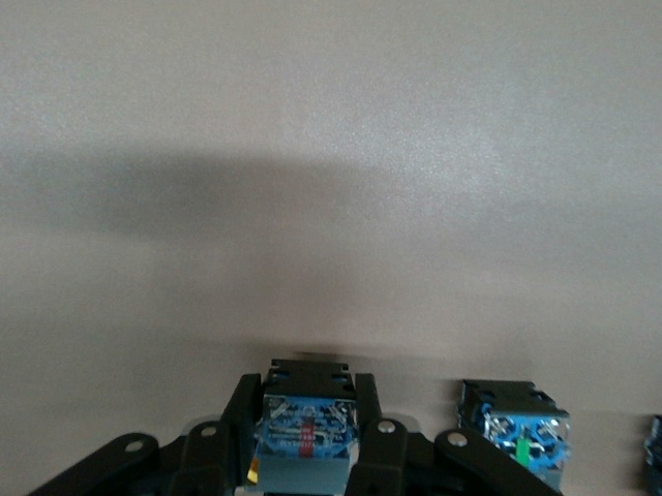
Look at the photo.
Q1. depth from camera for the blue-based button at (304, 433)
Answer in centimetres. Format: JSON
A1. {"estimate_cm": 14.0}

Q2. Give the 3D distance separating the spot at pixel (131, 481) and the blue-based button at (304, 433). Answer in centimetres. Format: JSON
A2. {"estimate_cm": 5.7}

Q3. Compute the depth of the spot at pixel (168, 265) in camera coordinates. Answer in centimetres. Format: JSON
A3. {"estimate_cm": 16.4}

